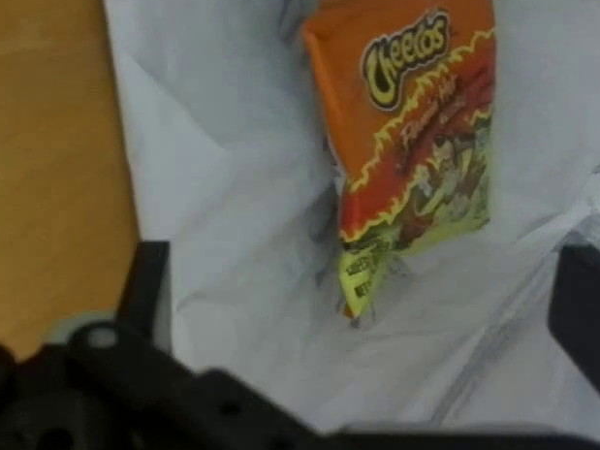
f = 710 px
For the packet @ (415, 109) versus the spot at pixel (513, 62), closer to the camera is the packet @ (415, 109).
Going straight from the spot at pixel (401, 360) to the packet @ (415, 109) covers 3.9 inches.
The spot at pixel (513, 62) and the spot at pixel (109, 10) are 9.1 inches apart.
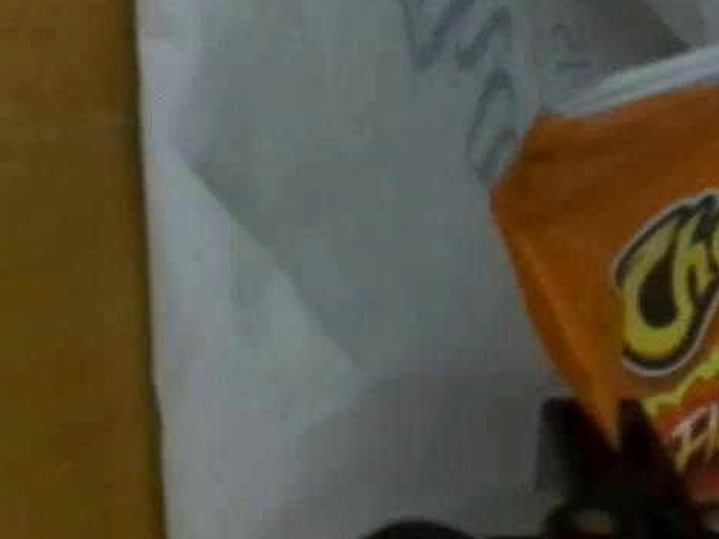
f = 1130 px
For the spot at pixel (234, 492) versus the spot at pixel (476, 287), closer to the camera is the spot at pixel (234, 492).
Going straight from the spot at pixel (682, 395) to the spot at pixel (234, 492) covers 2.7 inches.
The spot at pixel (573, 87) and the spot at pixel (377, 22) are 2.9 inches apart.
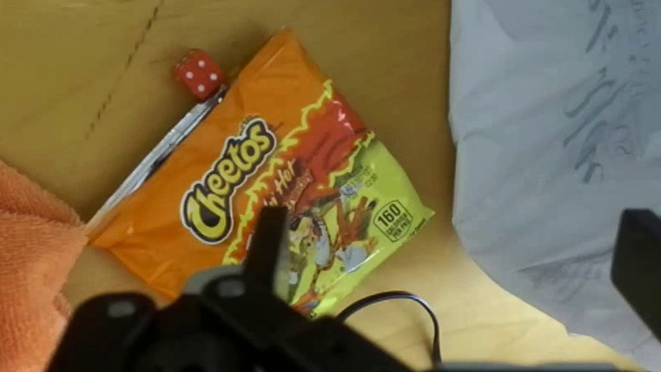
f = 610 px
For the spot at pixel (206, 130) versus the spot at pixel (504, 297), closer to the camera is the spot at pixel (206, 130).
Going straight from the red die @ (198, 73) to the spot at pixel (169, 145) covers 1.3 inches.
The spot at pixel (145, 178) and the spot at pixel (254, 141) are 1.9 inches apart.
